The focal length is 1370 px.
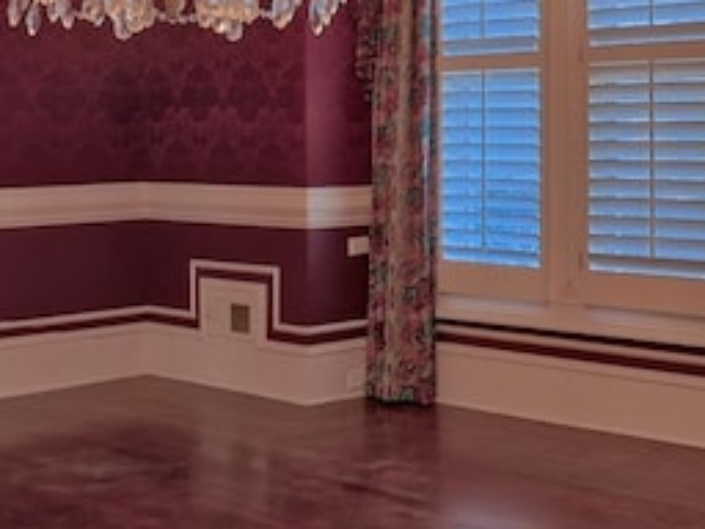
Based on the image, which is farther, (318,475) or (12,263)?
(12,263)

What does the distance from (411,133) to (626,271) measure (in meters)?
1.11

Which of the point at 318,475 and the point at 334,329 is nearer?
the point at 318,475

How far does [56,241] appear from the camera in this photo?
21.4ft

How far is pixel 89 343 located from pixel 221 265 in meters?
0.77

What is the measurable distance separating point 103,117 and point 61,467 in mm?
2197

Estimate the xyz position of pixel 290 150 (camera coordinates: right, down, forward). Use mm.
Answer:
(-281, -518, 6184)

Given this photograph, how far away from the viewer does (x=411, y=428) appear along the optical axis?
5.68 m

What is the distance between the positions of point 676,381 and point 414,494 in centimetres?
131

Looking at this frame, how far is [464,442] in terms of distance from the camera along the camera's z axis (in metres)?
5.44

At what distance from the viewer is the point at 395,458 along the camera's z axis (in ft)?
17.0

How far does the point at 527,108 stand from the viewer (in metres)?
5.86

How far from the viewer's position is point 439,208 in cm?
615

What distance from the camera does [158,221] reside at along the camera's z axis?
6.82 meters

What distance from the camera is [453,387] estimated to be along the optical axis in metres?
6.14

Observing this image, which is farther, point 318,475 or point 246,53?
point 246,53

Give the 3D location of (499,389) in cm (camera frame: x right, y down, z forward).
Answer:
(63, 53, 599)

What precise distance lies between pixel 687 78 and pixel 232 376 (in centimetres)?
251

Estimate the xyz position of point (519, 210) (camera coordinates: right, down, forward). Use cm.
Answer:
(71, -23, 592)

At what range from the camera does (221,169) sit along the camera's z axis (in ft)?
21.4

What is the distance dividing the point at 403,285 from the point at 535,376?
0.70 meters
